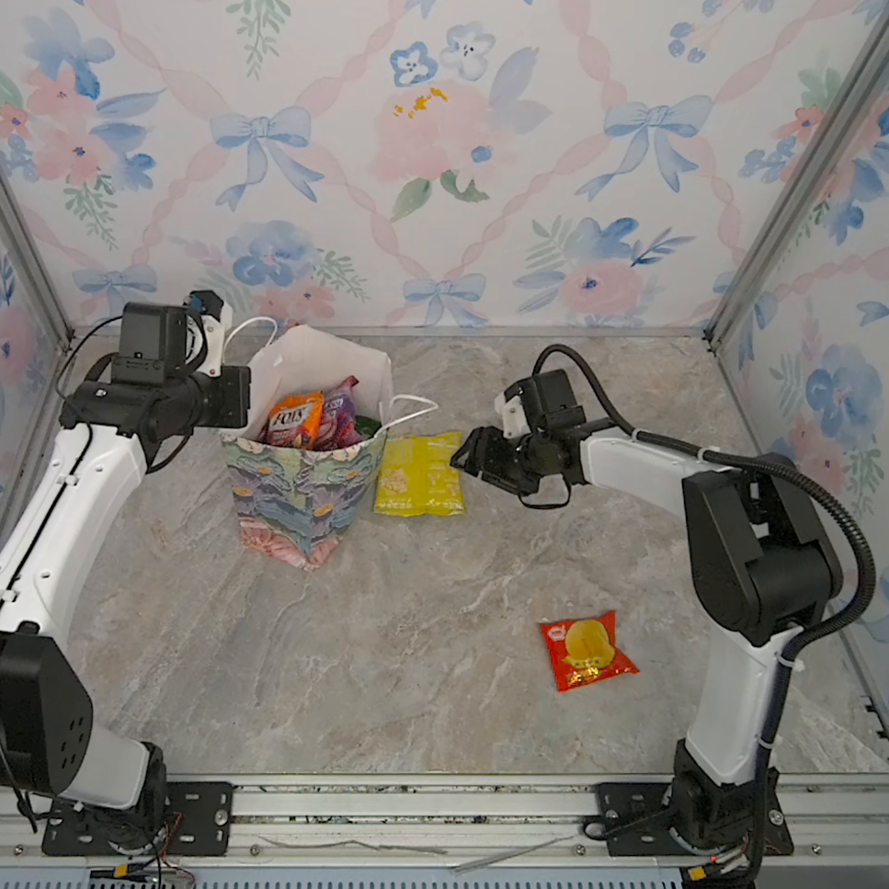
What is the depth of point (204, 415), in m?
0.71
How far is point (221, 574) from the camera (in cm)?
94.3
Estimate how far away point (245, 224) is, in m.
1.10
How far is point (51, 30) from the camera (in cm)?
87.4
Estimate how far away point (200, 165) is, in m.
1.02
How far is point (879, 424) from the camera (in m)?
0.90
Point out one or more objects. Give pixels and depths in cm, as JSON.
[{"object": "aluminium base rail frame", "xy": [302, 848], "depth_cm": 73.9}]
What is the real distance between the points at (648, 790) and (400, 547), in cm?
40.5
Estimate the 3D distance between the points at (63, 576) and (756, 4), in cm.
100.5
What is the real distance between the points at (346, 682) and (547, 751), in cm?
24.9
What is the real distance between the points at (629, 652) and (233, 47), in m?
0.93
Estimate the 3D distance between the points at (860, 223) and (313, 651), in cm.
93.0
